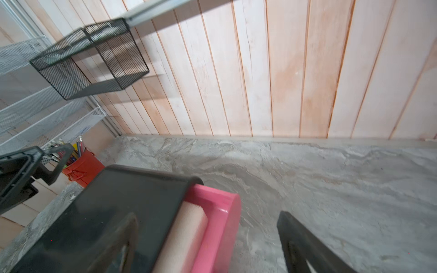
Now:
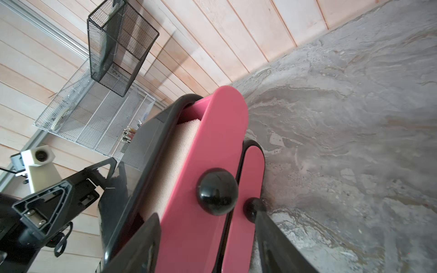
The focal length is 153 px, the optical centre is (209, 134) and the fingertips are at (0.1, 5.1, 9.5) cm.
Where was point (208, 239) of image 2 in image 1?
out of view
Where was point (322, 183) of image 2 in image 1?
[265, 266]
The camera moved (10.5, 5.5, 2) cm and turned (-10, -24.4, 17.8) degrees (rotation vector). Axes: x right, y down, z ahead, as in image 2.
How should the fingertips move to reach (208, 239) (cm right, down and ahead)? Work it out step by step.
In image 1: out of view, so can't triangulate
Depth ≈ 11.4 cm
Right of the camera ≈ -0.1 cm
Down from the camera ≈ 7.3 cm
Offset = (right, down, depth) - fingertips = (-0.1, 7.3, 11.4) - (0.1, 5.1, 9.5) = (-0.2, 2.2, 1.9) cm
Between the fingers? no
